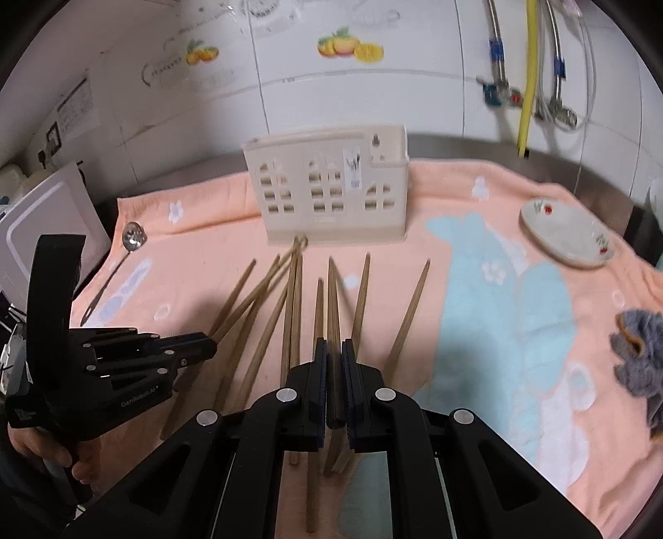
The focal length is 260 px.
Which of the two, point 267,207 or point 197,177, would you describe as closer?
point 267,207

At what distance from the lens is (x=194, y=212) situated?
0.41 meters

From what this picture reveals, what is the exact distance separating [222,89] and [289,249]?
30.6 cm

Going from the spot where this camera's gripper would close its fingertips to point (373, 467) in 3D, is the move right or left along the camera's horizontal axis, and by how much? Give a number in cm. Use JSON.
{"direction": "right", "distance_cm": 2.7}

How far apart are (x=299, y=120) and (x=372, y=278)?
0.28 m

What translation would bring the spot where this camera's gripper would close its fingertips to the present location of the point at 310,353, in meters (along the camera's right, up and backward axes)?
(-0.019, -0.024, -0.084)

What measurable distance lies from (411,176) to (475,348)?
290 millimetres

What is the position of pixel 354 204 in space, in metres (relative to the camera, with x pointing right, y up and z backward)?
(0.029, 0.091, -0.291)

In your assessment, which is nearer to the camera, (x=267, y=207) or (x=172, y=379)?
(x=172, y=379)

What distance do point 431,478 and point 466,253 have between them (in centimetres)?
29.9

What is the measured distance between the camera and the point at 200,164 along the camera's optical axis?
14.83 inches

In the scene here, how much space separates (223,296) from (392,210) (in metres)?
0.23

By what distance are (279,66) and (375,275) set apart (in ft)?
1.16

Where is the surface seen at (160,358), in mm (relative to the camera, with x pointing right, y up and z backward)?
(-114, -52, -138)

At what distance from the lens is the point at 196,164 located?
1.236 feet

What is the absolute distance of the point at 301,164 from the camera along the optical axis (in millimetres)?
261

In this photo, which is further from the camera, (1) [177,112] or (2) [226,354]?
(1) [177,112]

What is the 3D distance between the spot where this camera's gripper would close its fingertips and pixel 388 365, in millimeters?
85

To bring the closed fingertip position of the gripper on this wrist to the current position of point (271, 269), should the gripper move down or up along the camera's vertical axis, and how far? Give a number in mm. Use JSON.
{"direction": "up", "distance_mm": 51}

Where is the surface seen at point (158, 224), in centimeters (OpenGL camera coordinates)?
(-35.1, 11.8, -42.5)

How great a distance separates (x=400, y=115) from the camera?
13.15 inches

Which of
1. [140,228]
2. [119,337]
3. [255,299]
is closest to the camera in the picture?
[119,337]

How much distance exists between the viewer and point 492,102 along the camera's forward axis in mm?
281

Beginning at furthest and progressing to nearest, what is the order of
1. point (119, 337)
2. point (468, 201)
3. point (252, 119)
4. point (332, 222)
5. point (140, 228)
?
point (140, 228)
point (468, 201)
point (252, 119)
point (332, 222)
point (119, 337)

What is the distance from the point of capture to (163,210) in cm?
41.8

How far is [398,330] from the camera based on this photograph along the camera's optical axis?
8.69 inches

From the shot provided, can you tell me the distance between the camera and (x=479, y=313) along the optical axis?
21.9cm
